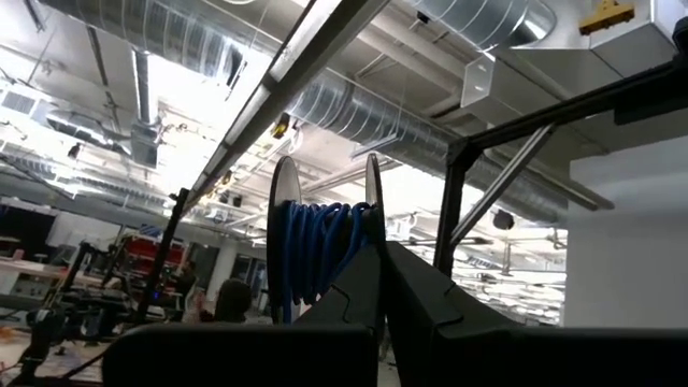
- i need the depth for the spot at pixel 588,167
Give it in m. Tell me briefly.
- 3.44 m or so.
- hey which is further back, the spot at pixel 367,112 or the spot at pixel 569,55
Answer in a sentence.
- The spot at pixel 367,112, it's more distant.
- Which one is more in the foreground, the spot at pixel 632,138 or the spot at pixel 391,244? Answer in a sentence.
- That would be the spot at pixel 391,244.
- dist the spot at pixel 655,144 to the spot at pixel 569,55, in m? Tell me briefly.
- About 2.24 m.
